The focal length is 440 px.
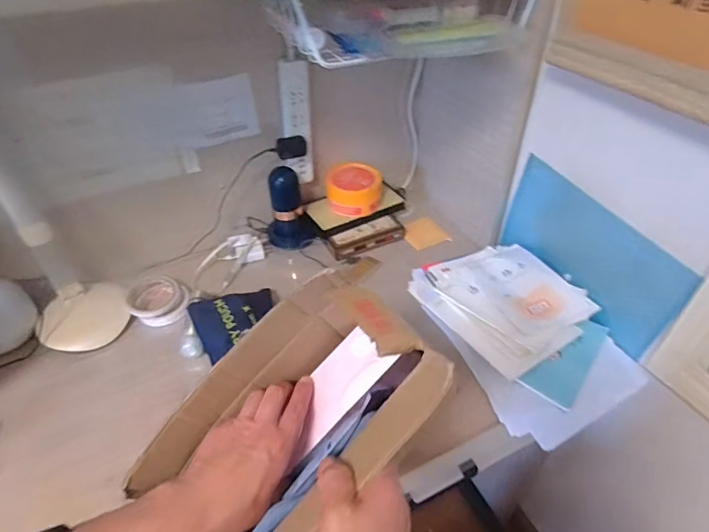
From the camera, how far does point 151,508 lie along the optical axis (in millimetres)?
314

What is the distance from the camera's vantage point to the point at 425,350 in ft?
1.258

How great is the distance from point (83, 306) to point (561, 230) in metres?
0.843

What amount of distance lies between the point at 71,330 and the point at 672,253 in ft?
3.030

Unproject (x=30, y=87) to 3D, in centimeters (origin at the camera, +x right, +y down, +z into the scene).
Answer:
(-46.3, -25.5, 63.5)

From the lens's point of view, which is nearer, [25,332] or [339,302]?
[339,302]

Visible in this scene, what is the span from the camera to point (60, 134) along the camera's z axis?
69.9 cm

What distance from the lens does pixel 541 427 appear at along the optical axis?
2.026 ft

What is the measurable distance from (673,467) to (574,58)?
0.803m

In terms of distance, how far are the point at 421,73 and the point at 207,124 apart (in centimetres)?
42.3

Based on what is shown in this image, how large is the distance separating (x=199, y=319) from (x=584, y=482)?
0.937 m

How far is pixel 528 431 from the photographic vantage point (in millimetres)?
618

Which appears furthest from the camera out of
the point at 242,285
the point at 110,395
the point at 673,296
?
the point at 242,285

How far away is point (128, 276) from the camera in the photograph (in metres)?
0.820

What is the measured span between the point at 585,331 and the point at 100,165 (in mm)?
846

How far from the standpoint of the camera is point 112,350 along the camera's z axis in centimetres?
73.3

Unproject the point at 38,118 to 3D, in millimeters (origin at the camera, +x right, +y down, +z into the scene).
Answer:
(-479, -224, 672)

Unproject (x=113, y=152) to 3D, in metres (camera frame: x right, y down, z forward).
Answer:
(-0.403, -0.190, 0.742)

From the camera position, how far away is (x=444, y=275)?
2.592 feet

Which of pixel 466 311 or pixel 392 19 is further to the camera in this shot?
pixel 466 311

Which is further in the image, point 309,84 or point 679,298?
point 309,84

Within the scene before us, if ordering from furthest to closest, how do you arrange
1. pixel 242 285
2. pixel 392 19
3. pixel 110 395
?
1. pixel 242 285
2. pixel 110 395
3. pixel 392 19

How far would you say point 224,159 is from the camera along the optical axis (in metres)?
0.810
